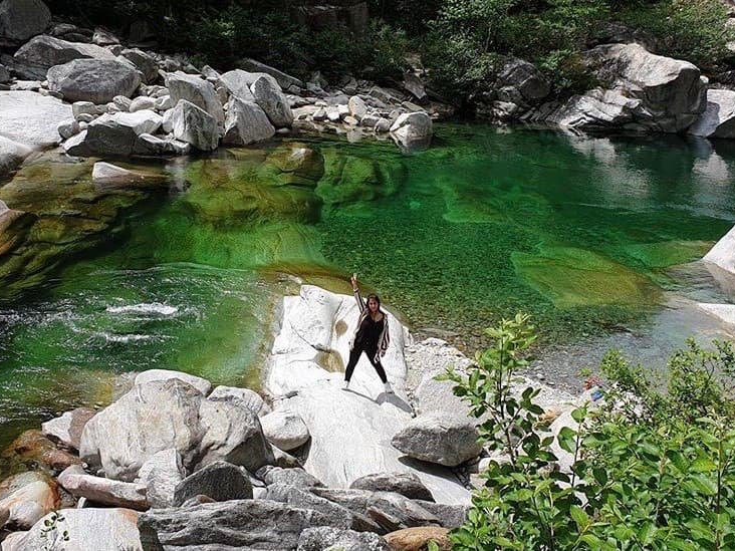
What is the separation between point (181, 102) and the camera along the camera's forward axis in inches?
909

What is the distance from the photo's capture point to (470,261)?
52.8ft

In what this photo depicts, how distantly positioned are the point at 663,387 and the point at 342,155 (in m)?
17.9

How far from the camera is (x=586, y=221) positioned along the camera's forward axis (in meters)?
20.2

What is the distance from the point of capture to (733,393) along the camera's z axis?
396 inches

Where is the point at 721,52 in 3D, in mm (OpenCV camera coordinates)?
(22395, -14104, 39083)

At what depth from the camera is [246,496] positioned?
6.29 meters

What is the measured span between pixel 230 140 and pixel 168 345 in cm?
1582

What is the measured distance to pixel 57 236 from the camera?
15.2 metres

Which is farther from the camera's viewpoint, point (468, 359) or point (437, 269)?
point (437, 269)

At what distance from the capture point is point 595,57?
1493 inches

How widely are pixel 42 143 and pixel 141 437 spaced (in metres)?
17.9

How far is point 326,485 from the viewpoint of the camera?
305 inches

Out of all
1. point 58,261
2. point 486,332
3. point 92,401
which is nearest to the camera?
point 486,332

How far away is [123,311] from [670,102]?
112 feet

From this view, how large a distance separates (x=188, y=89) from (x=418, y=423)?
1973 centimetres

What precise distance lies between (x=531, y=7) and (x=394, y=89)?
14.2m

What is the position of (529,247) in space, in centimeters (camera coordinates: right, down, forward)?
(459, -80, 1749)

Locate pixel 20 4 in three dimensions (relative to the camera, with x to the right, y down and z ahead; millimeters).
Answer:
(-15878, -12409, 28380)

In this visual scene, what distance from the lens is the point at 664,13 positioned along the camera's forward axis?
4059cm

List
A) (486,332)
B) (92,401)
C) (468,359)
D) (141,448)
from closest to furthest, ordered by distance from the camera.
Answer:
1. (486,332)
2. (141,448)
3. (92,401)
4. (468,359)

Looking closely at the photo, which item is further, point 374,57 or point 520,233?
point 374,57

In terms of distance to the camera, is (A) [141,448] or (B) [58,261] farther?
(B) [58,261]
